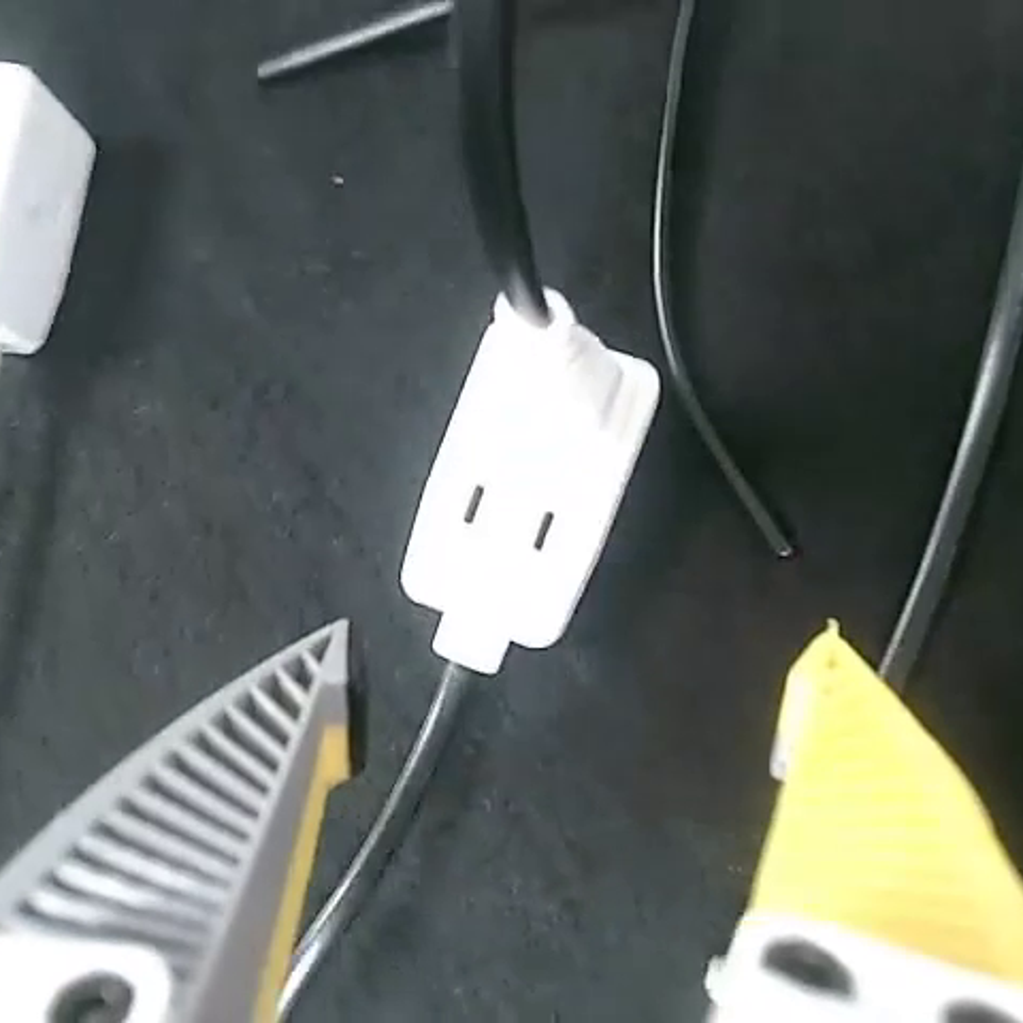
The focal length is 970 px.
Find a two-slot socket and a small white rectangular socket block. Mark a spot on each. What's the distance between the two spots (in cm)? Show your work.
Two-slot socket: pixel (478, 495), depth: about 15.3 cm
Small white rectangular socket block: pixel (553, 414), depth: about 14.6 cm
Offset in the image plane: about 1.6 cm
Depth offset = 15.3 - 14.6 = 0.7 cm
Total distance = sqrt(offset in the image plane^2 + depth offset^2) = sqrt(1.6^2 + 0.7^2) = 1.7 cm
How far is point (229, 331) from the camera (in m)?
0.191
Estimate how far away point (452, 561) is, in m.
0.155
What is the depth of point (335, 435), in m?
0.184
